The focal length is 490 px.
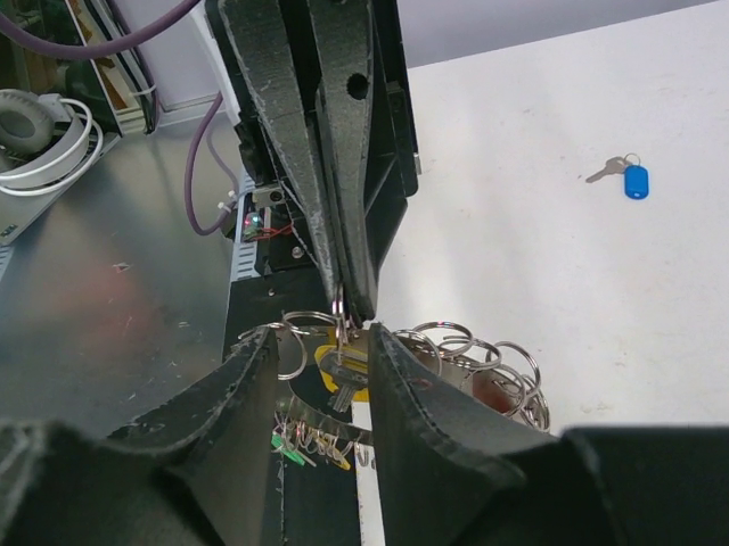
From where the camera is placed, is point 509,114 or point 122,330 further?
point 509,114

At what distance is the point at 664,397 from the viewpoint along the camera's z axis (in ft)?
1.301

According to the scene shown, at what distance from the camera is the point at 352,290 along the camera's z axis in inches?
6.65

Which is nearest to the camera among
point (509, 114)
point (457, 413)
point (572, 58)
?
point (457, 413)

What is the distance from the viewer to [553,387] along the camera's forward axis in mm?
415

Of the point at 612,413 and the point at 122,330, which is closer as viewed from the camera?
the point at 612,413

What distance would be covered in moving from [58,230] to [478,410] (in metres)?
0.732

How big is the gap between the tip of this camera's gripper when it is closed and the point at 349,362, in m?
0.028

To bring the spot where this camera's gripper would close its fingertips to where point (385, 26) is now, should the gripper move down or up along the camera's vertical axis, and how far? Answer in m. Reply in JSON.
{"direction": "up", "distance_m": 0.120}

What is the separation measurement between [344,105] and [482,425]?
130 millimetres

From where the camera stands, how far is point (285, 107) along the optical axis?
0.578 ft

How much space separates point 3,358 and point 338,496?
1.398ft

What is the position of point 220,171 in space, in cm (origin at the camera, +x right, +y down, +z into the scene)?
(-20.3, -14.3, 67.6)

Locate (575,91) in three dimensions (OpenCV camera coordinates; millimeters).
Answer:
(264, -228, 639)

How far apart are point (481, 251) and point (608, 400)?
18.2 cm

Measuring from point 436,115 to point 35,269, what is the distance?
56.7 cm

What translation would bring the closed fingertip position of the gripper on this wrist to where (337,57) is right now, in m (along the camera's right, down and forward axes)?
(0.003, -0.095, 0.024)

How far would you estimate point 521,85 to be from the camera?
66.7 cm

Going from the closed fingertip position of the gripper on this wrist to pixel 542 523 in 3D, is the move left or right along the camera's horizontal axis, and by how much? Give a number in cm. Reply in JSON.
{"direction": "right", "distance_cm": 2.6}

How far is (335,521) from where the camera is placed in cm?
37.6

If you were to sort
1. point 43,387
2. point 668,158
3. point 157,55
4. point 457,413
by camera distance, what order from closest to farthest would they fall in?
point 457,413
point 43,387
point 668,158
point 157,55

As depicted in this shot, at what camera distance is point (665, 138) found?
0.562m

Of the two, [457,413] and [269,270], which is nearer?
[457,413]

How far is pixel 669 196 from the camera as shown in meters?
0.514

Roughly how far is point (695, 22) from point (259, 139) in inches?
28.60

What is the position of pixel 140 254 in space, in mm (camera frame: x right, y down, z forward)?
(-282, -24, 598)

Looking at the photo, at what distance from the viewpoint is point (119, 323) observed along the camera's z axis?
1.752ft
